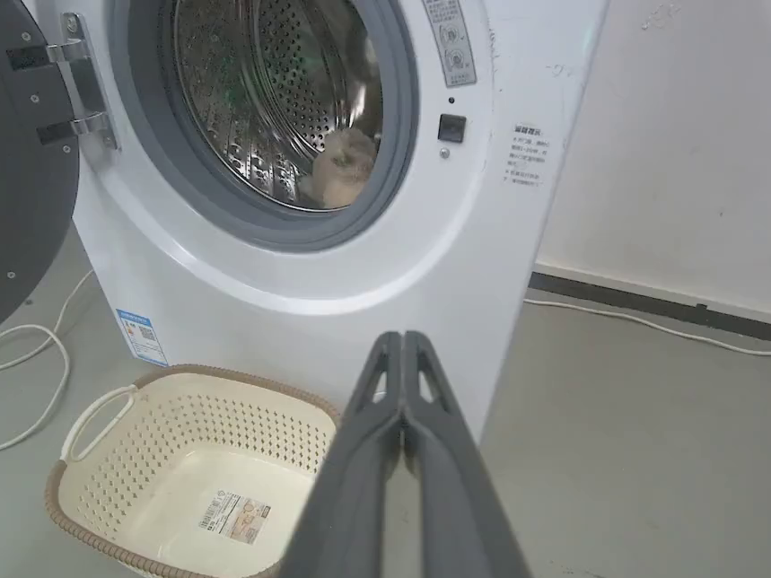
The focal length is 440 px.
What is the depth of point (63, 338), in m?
0.853
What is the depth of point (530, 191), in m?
0.371
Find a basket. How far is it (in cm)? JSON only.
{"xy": [180, 492], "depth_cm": 61.2}
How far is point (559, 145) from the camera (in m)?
0.343
